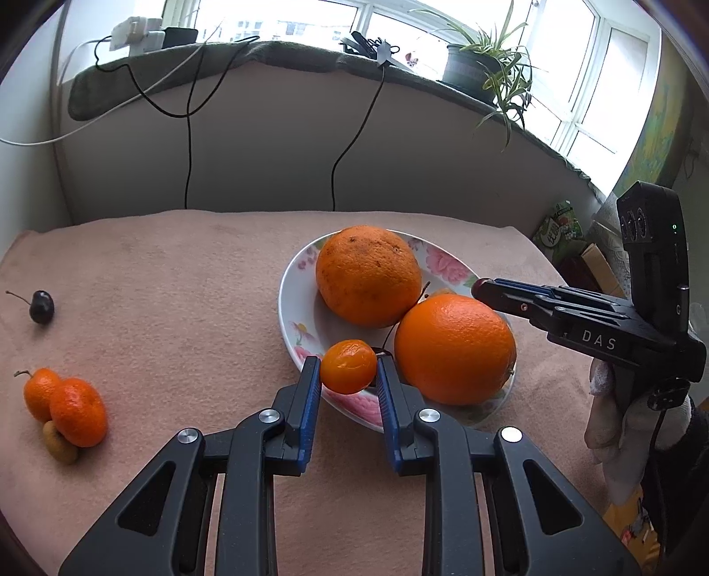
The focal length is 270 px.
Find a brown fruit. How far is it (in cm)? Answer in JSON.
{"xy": [368, 273], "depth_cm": 15.3}
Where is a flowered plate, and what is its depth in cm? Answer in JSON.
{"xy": [311, 328], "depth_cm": 16.7}
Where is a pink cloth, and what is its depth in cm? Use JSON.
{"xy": [166, 318], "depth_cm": 16.2}
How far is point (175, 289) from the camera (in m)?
0.180
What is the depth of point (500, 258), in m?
0.334
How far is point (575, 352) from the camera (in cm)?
23.8
